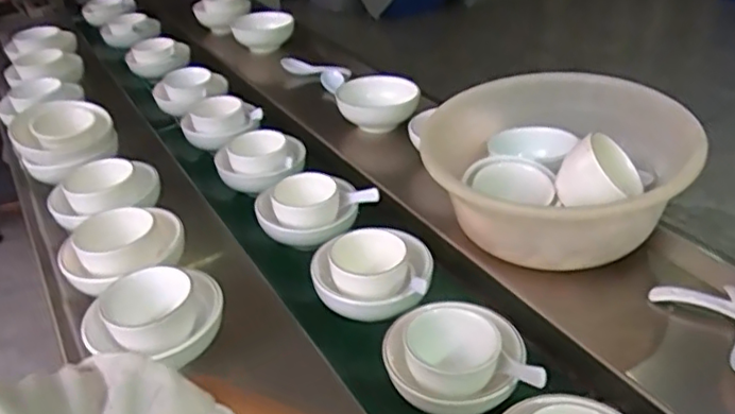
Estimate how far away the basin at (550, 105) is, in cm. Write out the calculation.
Opposite edges: (419, 152), (708, 152)
Actual size: about 30.8 cm
Apparent size = 708 - 419 = 289 px
Focal length: about 650 px
Depth = focal length * actual size / apparent size = 650 * 30.8 / 289 = 69.3 cm
